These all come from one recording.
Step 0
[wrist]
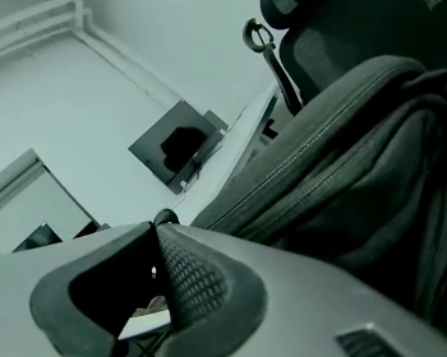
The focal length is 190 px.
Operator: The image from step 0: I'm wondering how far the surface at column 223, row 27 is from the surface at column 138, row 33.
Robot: 3.0 ft
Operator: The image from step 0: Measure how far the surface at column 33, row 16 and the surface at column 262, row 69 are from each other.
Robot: 7.8 ft
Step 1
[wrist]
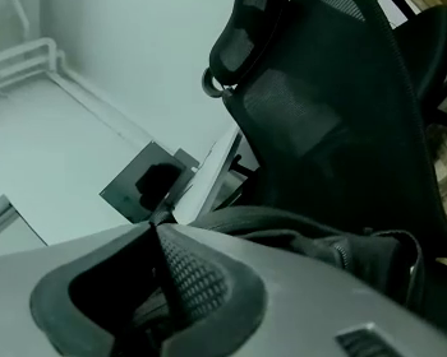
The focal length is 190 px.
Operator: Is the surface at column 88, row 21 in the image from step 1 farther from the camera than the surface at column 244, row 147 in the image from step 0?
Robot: Yes
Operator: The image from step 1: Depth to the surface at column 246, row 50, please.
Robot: 1.5 ft
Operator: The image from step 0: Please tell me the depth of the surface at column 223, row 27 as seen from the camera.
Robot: 4.1 ft
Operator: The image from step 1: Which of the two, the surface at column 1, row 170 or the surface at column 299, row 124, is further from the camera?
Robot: The surface at column 1, row 170
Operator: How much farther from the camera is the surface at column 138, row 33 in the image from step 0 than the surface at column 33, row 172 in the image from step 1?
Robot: 1.4 ft
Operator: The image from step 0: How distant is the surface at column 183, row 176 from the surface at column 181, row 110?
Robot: 1.7 ft
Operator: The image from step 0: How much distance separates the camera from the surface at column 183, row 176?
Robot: 4.4 ft
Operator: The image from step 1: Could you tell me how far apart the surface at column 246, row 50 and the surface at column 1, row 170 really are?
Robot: 5.9 ft
